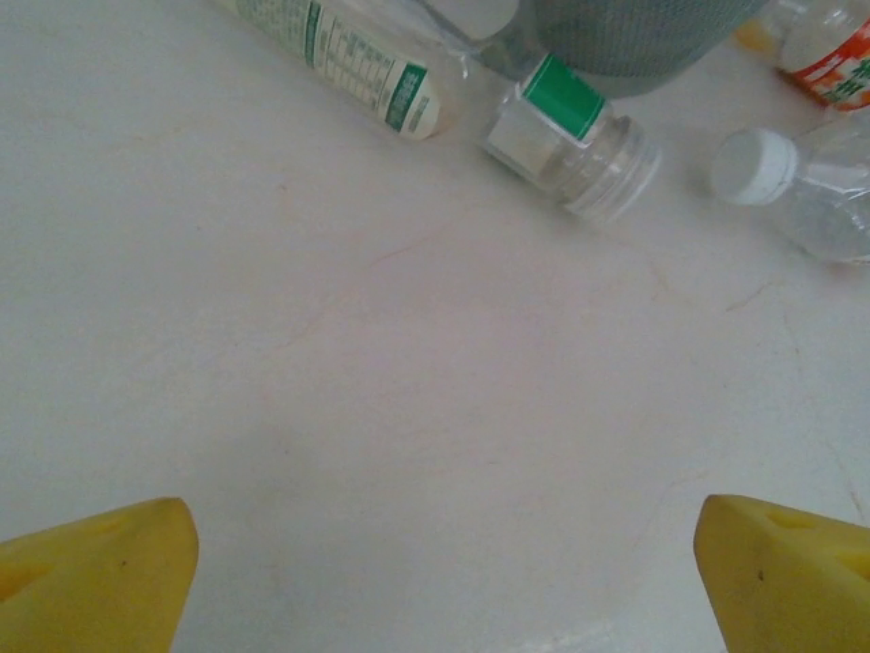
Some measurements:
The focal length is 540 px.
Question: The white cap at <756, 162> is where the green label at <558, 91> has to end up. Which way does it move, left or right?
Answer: right

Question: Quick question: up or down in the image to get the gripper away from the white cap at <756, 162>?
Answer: down

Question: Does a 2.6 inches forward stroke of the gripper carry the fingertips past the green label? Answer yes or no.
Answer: no

